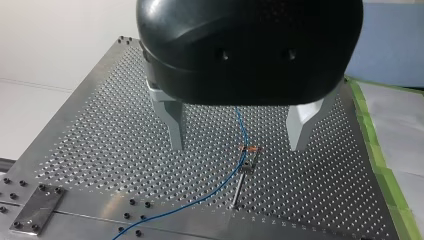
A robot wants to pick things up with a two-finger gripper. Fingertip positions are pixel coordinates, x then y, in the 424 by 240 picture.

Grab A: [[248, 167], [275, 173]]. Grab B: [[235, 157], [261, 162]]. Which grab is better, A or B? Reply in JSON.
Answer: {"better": "B", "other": "misses"}

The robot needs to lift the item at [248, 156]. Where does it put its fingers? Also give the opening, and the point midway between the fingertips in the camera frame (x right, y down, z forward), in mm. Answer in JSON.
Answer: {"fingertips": [[235, 155], [262, 163]], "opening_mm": 50, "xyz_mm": [59, 52, 530]}

